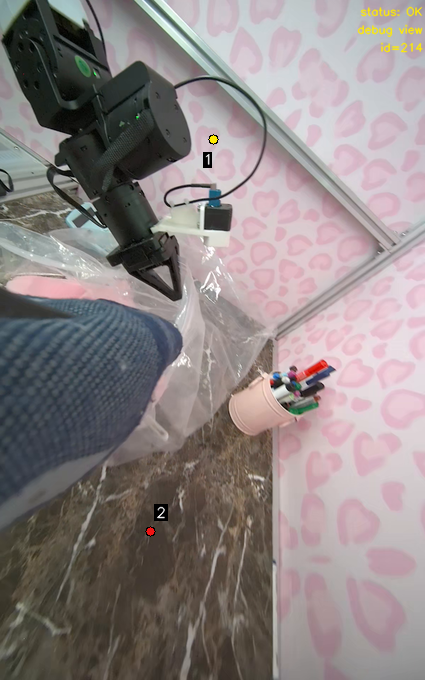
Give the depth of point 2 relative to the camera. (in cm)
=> 31.4
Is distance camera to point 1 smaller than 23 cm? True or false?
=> False
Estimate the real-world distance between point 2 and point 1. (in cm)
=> 77.4
